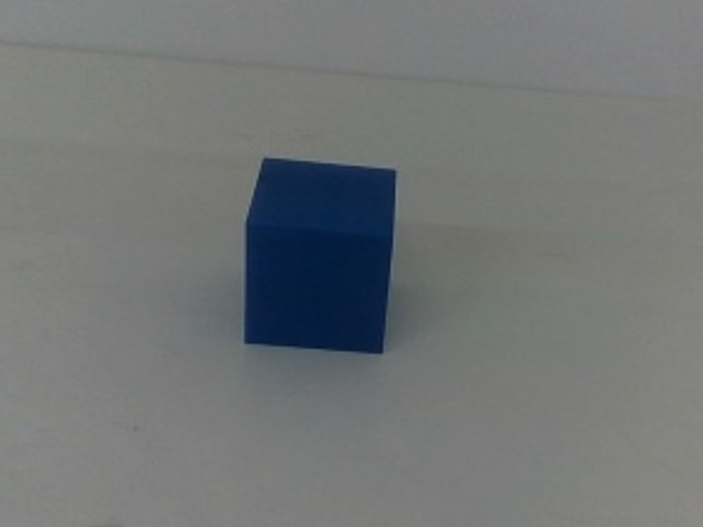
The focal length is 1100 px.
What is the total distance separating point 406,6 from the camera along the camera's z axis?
2.063ft

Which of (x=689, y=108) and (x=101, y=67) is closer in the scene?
(x=101, y=67)

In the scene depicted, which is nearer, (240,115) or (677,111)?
(240,115)

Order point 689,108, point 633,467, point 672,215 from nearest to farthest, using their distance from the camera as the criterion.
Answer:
1. point 633,467
2. point 672,215
3. point 689,108

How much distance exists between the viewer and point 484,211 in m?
0.510

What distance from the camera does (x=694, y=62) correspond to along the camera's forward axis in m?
0.641

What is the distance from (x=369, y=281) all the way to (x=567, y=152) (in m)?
0.216

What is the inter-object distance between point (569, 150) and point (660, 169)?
48 millimetres

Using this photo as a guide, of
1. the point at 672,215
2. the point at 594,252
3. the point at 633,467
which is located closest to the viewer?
the point at 633,467

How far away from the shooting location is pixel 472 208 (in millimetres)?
510

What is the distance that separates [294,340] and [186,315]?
0.136 ft

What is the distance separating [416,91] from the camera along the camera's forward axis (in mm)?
614

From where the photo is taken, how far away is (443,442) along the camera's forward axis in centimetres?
37.0

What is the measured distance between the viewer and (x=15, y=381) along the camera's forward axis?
0.375 meters

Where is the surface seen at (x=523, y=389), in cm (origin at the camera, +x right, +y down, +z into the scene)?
(6.3, 4.6, 39.8)

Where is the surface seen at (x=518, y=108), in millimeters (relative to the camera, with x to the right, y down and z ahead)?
(93, -86, 612)

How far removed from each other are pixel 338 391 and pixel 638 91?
0.349 metres

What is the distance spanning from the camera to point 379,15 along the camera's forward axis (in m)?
0.633

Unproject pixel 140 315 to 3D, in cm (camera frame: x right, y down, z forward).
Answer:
(-7.7, 1.9, 41.2)

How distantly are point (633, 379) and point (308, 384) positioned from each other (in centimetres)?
12.3

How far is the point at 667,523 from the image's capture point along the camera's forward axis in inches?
13.63

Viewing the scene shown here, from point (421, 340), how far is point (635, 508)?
107 mm
